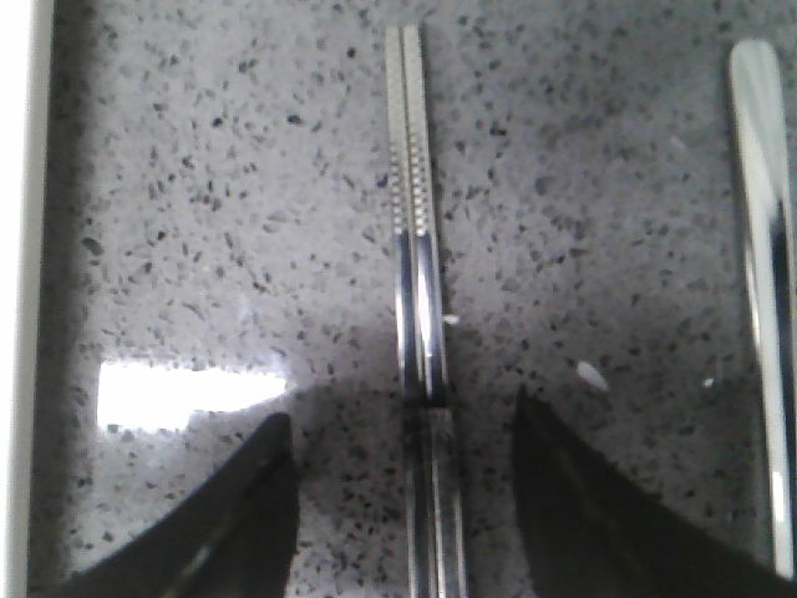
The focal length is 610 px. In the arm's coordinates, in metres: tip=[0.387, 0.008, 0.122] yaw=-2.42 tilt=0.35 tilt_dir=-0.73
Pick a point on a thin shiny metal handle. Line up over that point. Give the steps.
Thin shiny metal handle: at (756, 92)
Spot straight below the gripper: (411, 441)
Error right in the image ≈ 0.067 m
Error up in the image ≈ 0.067 m
Image right, in the arm's axes = (cos(yaw), sin(yaw)) = (cos(-2.42), sin(-2.42)) = (-0.751, -0.661)
Image up, in the arm's axes = (-sin(yaw), cos(yaw)) = (0.661, -0.751)
Move = error right * image right + error up * image up = 0.067 * (-0.751, -0.661) + 0.067 * (0.661, -0.751) = (-0.006, -0.095) m
New position = tip + move = (0.387, 0.008) + (-0.006, -0.095) = (0.381, -0.087) m
Distance to move = sqrt((-0.006)^2 + (-0.095)^2) = 0.095 m
Lined up before the move (within 0.02 m)? 0.095 >= 0.02, so no
